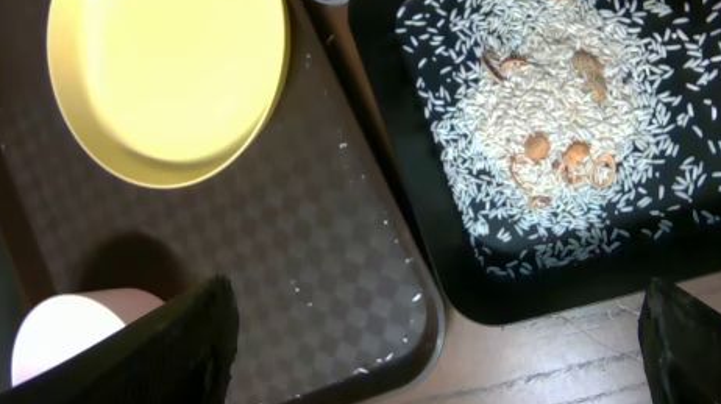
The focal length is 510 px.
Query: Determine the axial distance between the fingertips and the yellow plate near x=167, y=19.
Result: ~26.2cm.
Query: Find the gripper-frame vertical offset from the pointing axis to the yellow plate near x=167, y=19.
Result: 0.3cm up.
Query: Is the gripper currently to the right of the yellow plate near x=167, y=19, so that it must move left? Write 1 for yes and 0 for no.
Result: 1
